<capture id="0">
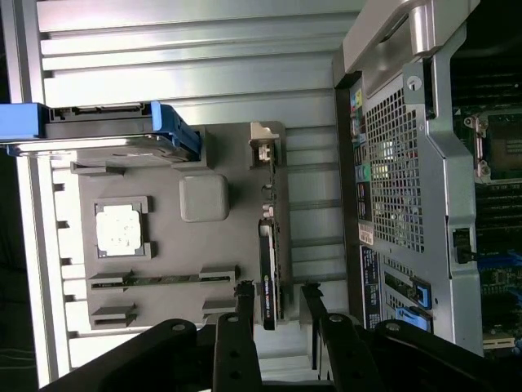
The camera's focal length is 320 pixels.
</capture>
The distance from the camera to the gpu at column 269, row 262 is 26.3cm.
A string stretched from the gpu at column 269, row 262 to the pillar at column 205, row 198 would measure 9.2cm.
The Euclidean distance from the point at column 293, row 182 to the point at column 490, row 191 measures 20.2cm.
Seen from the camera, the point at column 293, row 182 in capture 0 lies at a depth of 34.2cm.
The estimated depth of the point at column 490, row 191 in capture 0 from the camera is 32.6cm.
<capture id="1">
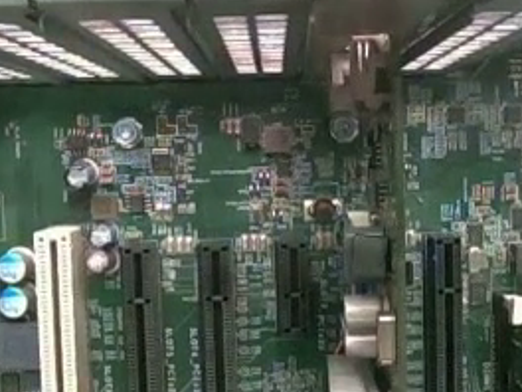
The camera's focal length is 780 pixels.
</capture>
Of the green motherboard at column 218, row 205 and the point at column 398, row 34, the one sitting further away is the green motherboard at column 218, row 205.
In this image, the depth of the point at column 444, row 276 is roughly 20.3cm.
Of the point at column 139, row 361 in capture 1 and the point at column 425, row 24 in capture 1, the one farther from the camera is the point at column 139, row 361 in capture 1.
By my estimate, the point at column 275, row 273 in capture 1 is 20.6cm from the camera.
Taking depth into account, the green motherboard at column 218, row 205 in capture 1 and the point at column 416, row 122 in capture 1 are 5.9cm apart.
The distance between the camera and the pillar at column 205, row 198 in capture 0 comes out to 19.8cm.
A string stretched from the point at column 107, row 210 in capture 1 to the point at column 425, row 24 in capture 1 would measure 11.2cm.
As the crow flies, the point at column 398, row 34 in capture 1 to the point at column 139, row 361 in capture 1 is 12.0cm.
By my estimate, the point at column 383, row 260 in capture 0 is 29.0cm from the camera.
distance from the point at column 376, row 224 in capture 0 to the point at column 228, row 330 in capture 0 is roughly 21.4cm
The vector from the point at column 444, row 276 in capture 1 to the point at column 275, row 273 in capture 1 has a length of 4.4cm.
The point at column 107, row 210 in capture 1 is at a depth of 21.3cm.
